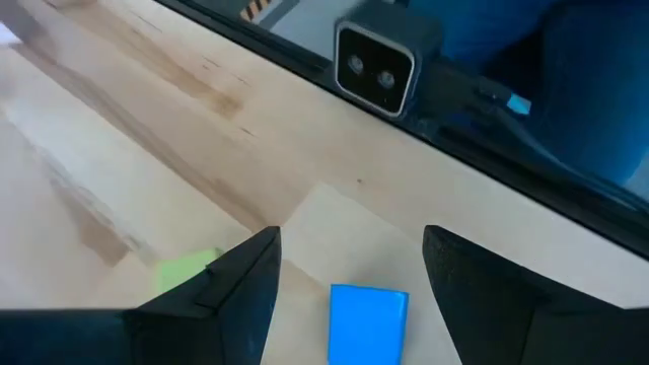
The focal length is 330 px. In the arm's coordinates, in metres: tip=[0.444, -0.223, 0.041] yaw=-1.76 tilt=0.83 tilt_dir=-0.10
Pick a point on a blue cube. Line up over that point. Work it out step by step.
Blue cube: pixel (369, 323)
Going straight down, the gripper lands at: (360, 275)
Error right in the picture: about 0.002 m
Error up in the picture: about -0.023 m
Picture right, in the arm's axes = (cos(yaw), sin(yaw)) = (cos(-1.76), sin(-1.76)) = (-0.188, -0.982)
Picture up, in the arm's axes = (-sin(yaw), cos(yaw)) = (0.982, -0.188)
Move = error right * picture right + error up * picture up = 0.002 * (-0.188, -0.982) + (-0.023) * (0.982, -0.188) = (-0.023, 0.002) m
New position = tip + move = (0.444, -0.223) + (-0.023, 0.002) = (0.421, -0.221) m
Length of the move = sqrt((-0.023)^2 + 0.002^2) = 0.023 m
Lined up before the move (within 0.02 m)? 0.023 >= 0.02, so no
